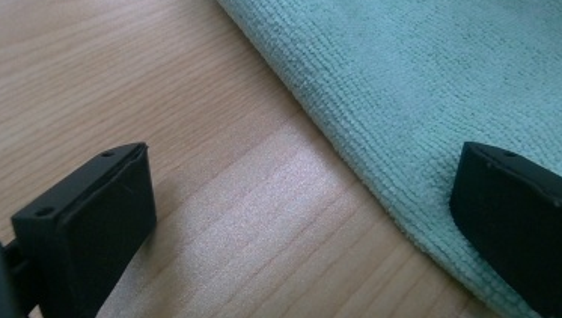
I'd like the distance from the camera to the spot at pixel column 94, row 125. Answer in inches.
4.4 in
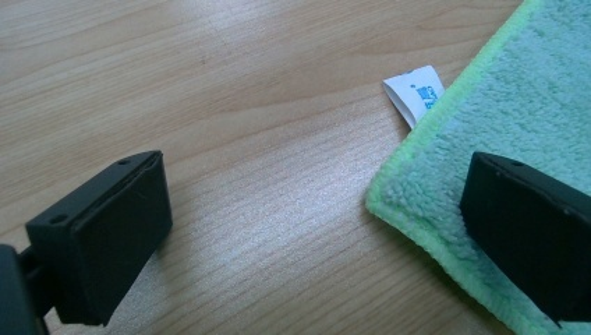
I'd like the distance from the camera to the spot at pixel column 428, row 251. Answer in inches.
3.4 in
